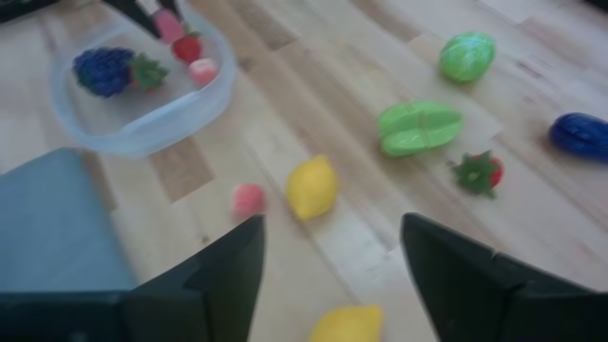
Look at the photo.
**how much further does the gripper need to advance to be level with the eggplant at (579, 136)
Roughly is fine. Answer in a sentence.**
Along where the gripper points, the separation between its tips and the eggplant at (579, 136) is 6 in.

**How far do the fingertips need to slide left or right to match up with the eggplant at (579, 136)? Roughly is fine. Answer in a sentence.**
Relative to the jaws, the side-to-side position of the eggplant at (579, 136) is 9 in right.

